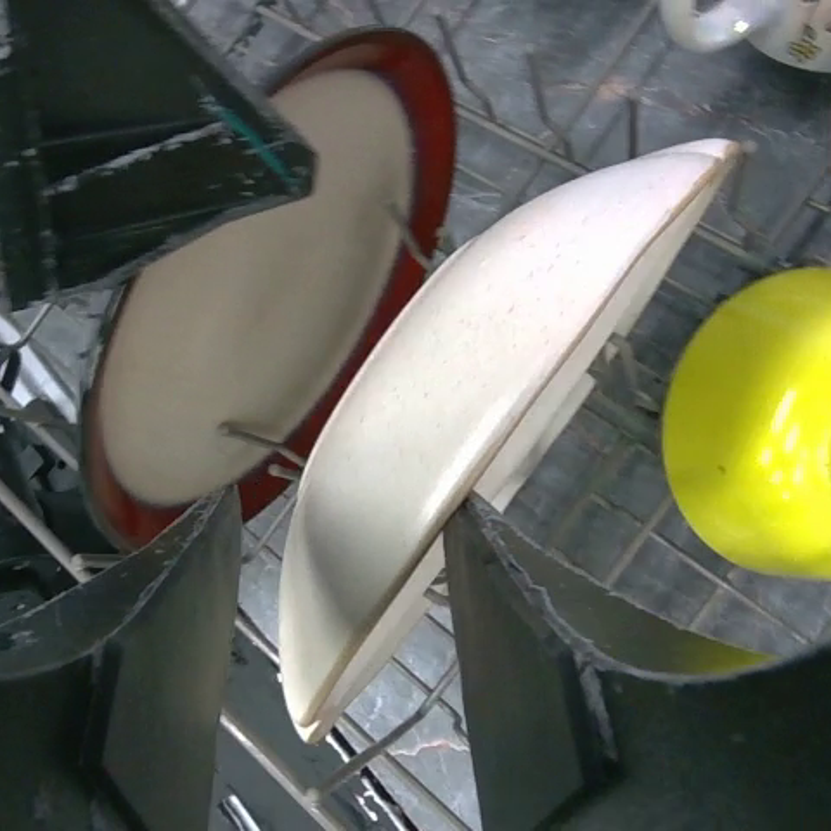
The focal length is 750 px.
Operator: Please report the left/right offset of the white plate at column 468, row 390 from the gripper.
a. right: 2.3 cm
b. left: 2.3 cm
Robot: a.
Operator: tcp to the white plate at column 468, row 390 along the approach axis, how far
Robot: 0.9 cm
